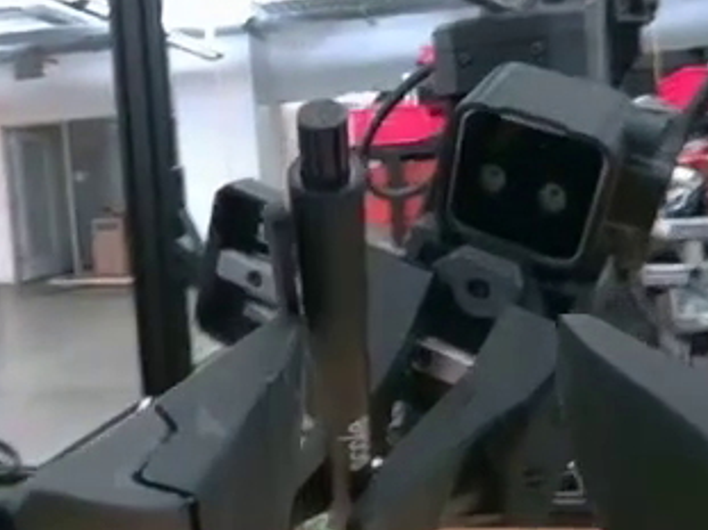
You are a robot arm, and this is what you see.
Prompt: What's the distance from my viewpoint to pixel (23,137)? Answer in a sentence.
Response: Measured from the camera, pixel (23,137) is 506cm away.

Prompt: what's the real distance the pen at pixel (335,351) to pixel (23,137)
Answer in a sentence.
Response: Measured in 3D, the distance from the pen at pixel (335,351) to pixel (23,137) is 552cm.

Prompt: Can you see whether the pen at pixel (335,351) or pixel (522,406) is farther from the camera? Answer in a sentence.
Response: Comparing pixel (522,406) and the pen at pixel (335,351), the more distant object is pixel (522,406).

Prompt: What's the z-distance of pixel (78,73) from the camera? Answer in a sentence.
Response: Pixel (78,73) is at a depth of 499cm.

